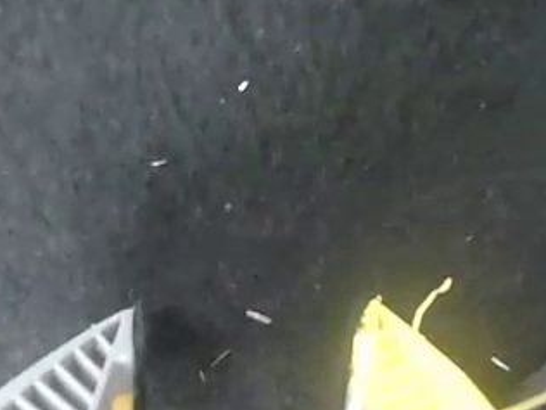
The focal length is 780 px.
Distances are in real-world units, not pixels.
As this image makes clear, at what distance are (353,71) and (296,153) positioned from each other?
1.5 centimetres

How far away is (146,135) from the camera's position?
123 millimetres

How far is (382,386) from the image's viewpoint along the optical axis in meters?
0.106

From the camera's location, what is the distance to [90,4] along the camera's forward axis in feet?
0.393

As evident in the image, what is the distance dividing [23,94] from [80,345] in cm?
4.0

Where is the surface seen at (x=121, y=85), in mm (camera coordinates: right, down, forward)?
(-24, -19, 121)

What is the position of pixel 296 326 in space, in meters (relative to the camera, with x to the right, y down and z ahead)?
(0.004, 0.020, 0.127)

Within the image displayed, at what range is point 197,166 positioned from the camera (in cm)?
12.4

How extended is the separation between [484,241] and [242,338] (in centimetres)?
4.1

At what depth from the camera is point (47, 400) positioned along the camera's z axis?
99 mm

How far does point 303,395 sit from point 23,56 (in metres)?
0.070

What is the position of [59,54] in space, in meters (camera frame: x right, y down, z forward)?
(-0.033, -0.023, 0.120)

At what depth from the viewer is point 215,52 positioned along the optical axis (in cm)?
12.1

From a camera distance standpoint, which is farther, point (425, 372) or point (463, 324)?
point (463, 324)

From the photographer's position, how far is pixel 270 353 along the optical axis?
128 mm

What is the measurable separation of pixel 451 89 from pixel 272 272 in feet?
0.131

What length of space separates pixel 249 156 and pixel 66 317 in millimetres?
39

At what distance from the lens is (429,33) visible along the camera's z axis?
12.3 centimetres

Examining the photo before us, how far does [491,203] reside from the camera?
0.415ft
